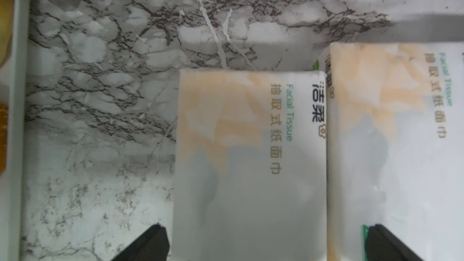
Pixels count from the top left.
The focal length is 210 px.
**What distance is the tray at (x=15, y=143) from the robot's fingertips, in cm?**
About 18.6 cm

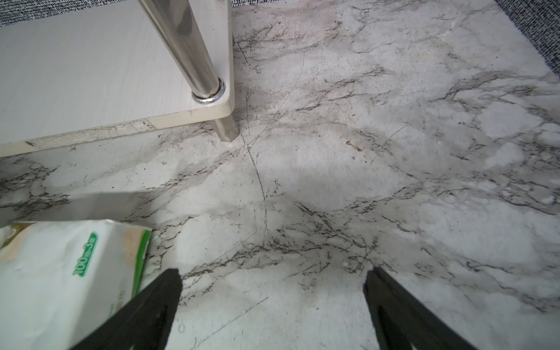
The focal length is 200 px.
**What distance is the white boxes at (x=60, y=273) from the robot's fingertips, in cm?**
About 15.5 cm

